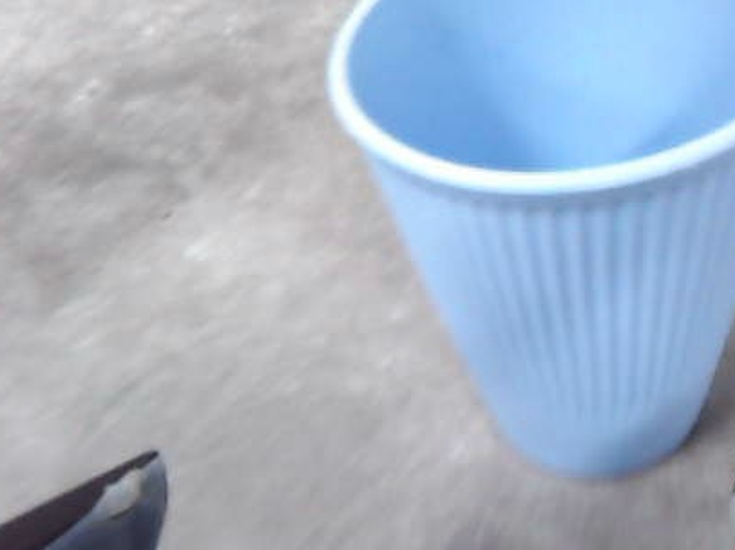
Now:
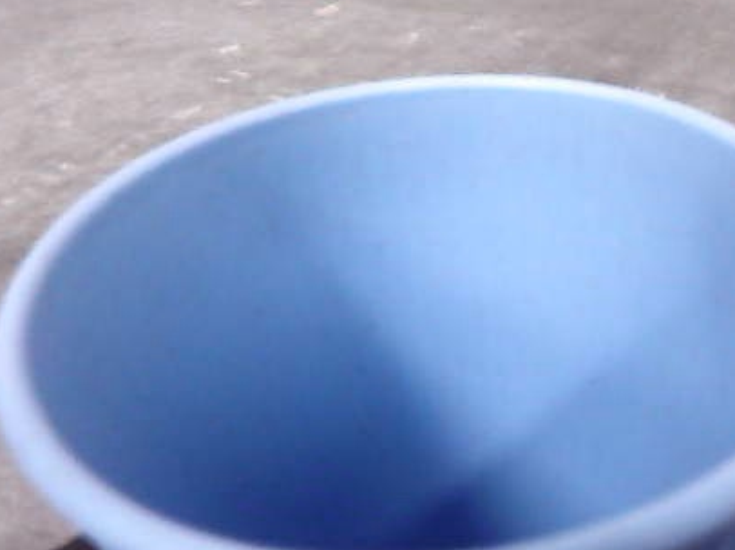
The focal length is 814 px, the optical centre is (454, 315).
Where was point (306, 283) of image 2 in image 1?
[476, 60]
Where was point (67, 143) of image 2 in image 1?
out of view
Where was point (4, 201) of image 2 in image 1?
[145, 31]
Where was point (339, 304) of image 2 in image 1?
[495, 75]
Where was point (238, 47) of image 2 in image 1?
out of view
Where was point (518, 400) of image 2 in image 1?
[612, 139]
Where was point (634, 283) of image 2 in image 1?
[694, 46]
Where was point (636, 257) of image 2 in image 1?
[696, 28]
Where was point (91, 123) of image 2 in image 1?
out of view
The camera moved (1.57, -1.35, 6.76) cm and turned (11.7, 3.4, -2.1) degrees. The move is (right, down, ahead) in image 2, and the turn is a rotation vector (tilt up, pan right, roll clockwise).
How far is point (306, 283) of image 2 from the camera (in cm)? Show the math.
Same point in image 1: (476, 60)
Lens distortion: small
Without the rotation = (476, 60) rotated by (-11.7, -3.4, 2.1) degrees = (434, 234)
Disparity in x = 434 − 306 = 128 px
Pixels from centre = 434 − 454 = -20 px
Depth = (focal length × move right − pixels from centre × move ahead) ÷ disparity = (814 × 1.57 − (-20) × 6.76) ÷ 128 = (1277.98 − (-135.2)) ÷ 128 = 1413.18 ÷ 128 = 11.0 cm
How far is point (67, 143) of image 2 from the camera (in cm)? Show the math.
Same point in image 1: out of view, so can't triangulate
Estimated depth ≈ 38.0 cm
